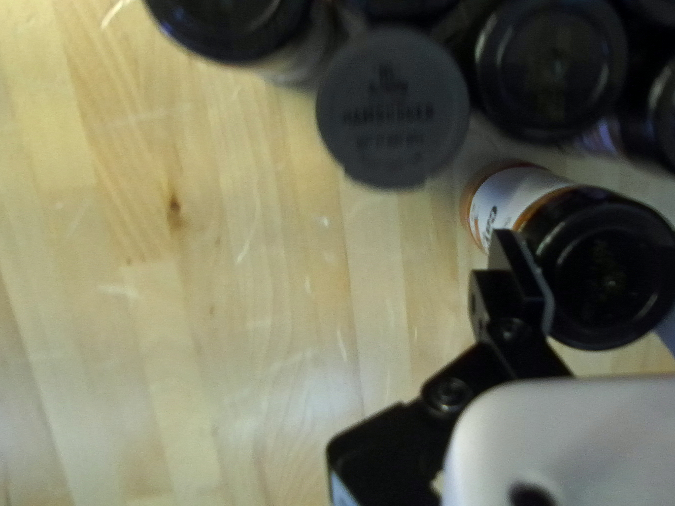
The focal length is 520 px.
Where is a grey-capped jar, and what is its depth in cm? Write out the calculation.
Position in the image: (392, 106)
Edge pixels: (333, 157), (453, 57)
Span in the image = √((453 − 333)² + (157 − 57)²) = 156 px
Physical span ≈ 4.0 cm
Depth = focal length × physical span ÷ span in the image = 520 × 4.0 ÷ 156 = 13.3 cm
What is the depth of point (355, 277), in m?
0.270
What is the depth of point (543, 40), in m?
0.138
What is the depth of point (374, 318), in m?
0.277
